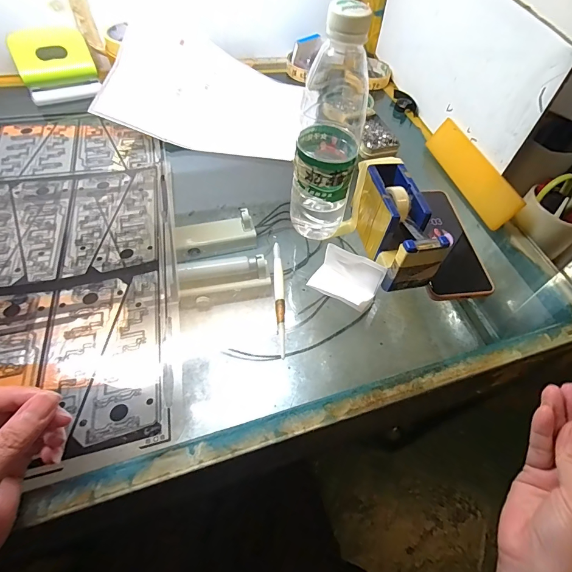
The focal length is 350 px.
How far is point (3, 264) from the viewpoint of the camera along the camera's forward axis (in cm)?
38.4

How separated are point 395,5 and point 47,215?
655 mm

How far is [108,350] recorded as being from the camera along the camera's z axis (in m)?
0.334

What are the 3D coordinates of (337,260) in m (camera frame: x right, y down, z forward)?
(0.056, -0.028, 0.364)

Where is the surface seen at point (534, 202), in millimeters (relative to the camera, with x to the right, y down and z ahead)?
(327, -110, 426)

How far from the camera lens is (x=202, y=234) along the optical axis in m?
0.594

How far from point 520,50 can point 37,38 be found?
63.5cm

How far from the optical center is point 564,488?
239 millimetres

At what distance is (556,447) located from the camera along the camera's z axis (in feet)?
0.843

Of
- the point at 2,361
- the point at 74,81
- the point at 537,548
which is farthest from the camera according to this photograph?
the point at 74,81

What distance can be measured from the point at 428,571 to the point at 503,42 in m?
1.134

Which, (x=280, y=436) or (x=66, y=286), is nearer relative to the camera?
(x=280, y=436)

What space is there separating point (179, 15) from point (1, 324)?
576 millimetres

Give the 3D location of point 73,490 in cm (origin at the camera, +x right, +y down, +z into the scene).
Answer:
(-15.5, 14.9, 28.0)

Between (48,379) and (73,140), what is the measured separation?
347 mm

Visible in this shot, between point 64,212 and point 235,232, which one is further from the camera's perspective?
point 235,232

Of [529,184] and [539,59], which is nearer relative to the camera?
[539,59]

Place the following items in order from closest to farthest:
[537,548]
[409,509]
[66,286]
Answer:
[537,548] < [66,286] < [409,509]

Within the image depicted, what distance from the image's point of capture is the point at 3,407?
0.806ft

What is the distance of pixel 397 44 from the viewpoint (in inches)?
23.83

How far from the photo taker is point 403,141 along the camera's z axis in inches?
23.72

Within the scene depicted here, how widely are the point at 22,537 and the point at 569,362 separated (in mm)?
967

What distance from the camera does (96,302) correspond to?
360 millimetres
